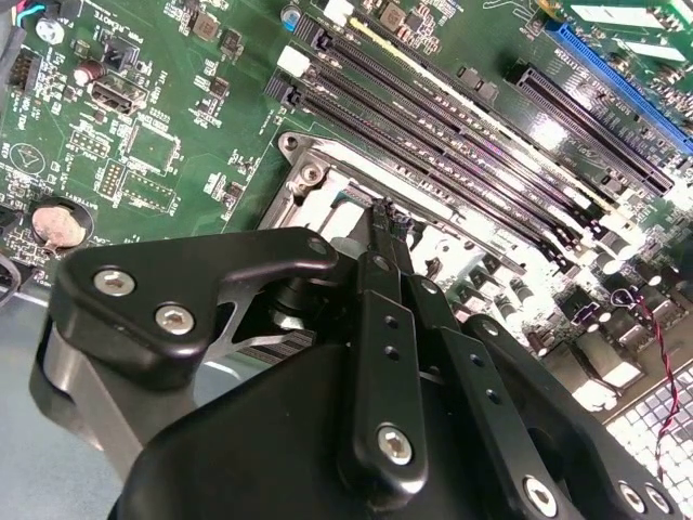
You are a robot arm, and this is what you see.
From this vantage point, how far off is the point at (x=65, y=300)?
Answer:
6.9cm
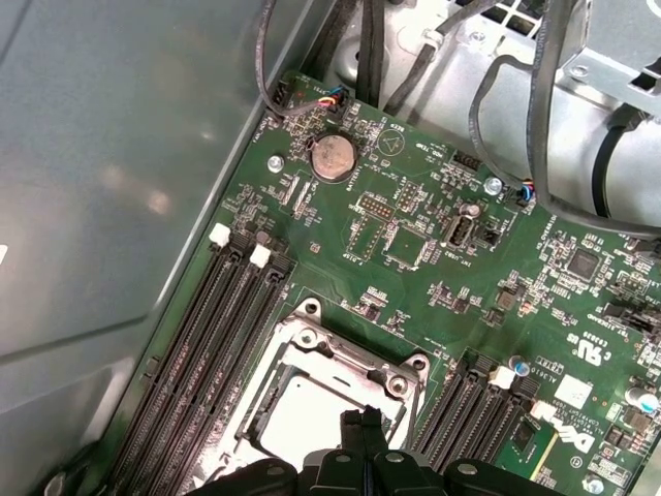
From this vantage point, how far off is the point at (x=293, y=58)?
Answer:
19.6cm
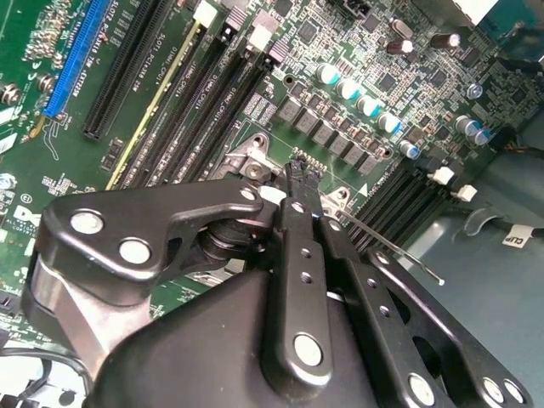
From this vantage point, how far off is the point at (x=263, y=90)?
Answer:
15.7cm
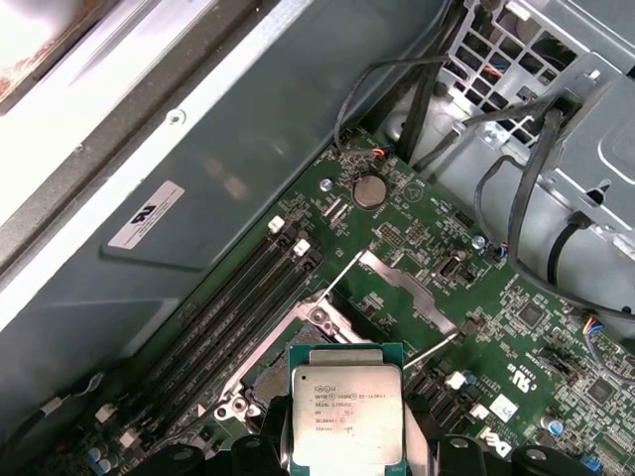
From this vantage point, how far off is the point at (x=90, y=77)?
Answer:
28.7cm
